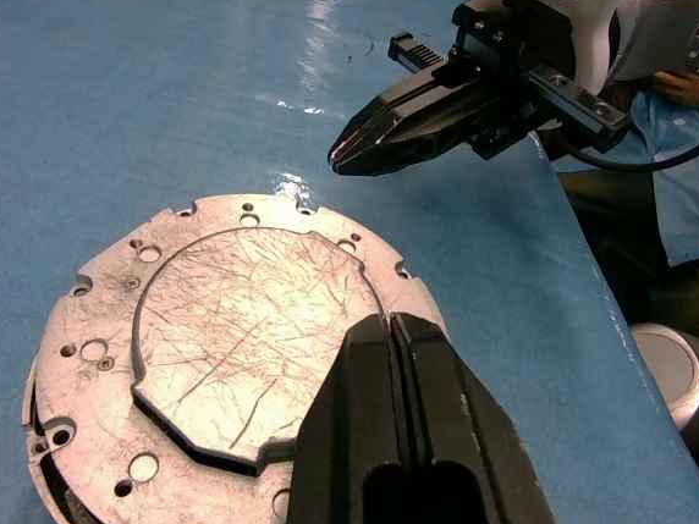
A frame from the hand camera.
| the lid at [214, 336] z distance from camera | 10 cm. |
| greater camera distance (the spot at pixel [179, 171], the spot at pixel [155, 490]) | The spot at pixel [179, 171]. |
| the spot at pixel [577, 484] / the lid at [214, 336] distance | 15 cm. |
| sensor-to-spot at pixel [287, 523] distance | 6 cm. |
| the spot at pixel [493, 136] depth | 20 cm. |
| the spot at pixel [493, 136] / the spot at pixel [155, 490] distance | 18 cm. |
